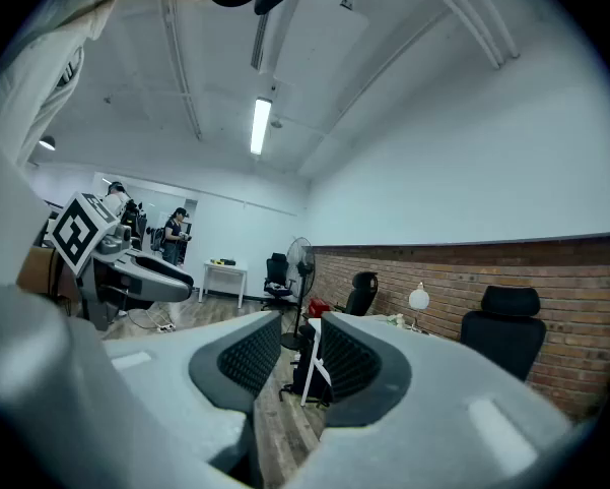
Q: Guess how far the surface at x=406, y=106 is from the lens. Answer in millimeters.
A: Estimated at 1202 millimeters.
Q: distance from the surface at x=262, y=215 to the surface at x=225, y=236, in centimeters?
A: ~96.1 centimeters
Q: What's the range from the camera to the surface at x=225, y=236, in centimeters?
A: Approximately 319.7 centimeters.
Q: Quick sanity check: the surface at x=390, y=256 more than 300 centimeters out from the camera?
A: no
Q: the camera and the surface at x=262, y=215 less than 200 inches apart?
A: yes
